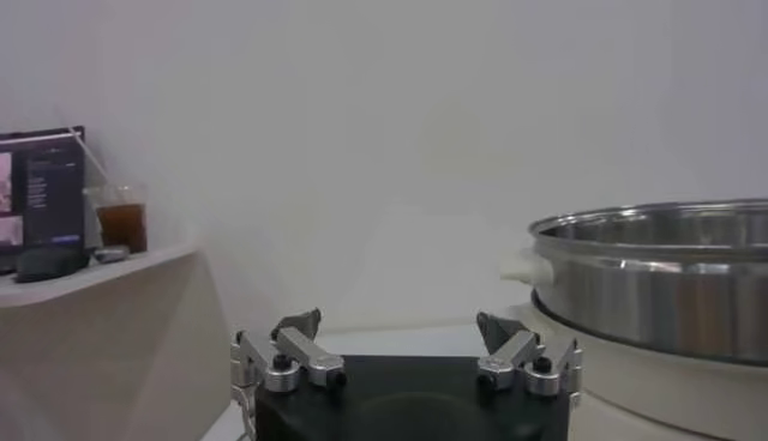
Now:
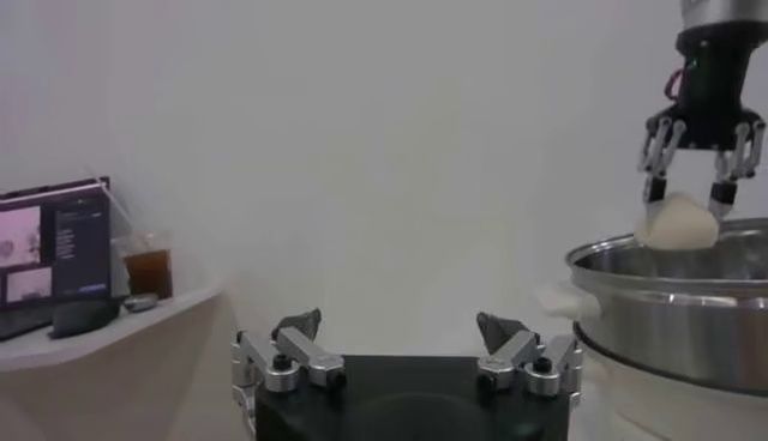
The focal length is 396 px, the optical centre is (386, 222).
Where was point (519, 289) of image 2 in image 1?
[493, 262]
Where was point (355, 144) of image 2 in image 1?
[338, 107]
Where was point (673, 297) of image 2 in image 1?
[625, 263]
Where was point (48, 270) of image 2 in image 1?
[19, 218]
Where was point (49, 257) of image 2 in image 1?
[21, 205]
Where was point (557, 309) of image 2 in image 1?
[511, 273]
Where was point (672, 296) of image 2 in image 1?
[624, 262]
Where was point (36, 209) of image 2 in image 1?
[7, 155]
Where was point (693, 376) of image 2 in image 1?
[637, 340]
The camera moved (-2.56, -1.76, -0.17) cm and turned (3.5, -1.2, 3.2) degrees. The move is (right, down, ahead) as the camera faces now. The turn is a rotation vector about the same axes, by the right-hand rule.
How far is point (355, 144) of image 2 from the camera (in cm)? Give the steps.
Same point in image 1: (338, 107)
Lens distortion: small
Corrected for the turn = (338, 107) rotated by (-3.5, 1.2, -3.2) degrees = (342, 136)
Disparity in x = 342 - 355 = -13 px
Pixels from centre = 342 - 386 = -44 px
Depth = (focal length * move right - pixels from centre * move ahead) / disparity = (396 * (-2.56) - (-44) * (-0.17)) / (-13) = (-1013.76 - 7.48) / (-13) = -1021.24 / (-13) = 78.6 cm
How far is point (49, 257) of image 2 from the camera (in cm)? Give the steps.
Same point in image 1: (21, 205)
Lens distortion: small
Corrected for the turn = (21, 205) rotated by (-3.5, 1.2, -3.2) degrees = (36, 249)
Disparity in x = 36 - 49 = -13 px
Pixels from centre = 36 - 386 = -350 px
Depth = (focal length * move right - pixels from centre * move ahead) / disparity = (396 * (-2.56) - (-350) * (-0.17)) / (-13) = (-1013.76 - 59.5) / (-13) = -1073.26 / (-13) = 82.6 cm
